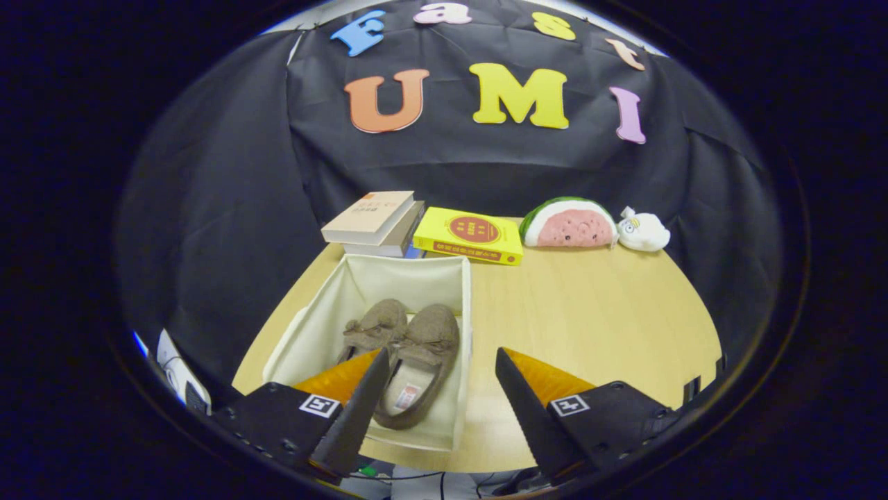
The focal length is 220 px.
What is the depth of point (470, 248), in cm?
51.4
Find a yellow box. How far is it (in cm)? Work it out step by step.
Location: (479, 237)
Edges: (419, 226), (522, 245)
Size in pixels = sqrt((522 - 419)**2 + (245 - 226)**2) = 105 px
True size ~ 26.2 cm
Depth = focal length * true size / size in pixels = 220 * 26.2 / 105 = 54.9 cm
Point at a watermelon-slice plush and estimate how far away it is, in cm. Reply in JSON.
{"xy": [569, 223], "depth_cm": 53.8}
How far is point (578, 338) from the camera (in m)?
0.330
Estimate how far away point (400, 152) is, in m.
0.758
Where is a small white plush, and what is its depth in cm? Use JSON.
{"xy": [639, 228], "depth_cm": 50.8}
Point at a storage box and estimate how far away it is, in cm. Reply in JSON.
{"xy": [424, 282], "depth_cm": 31.7}
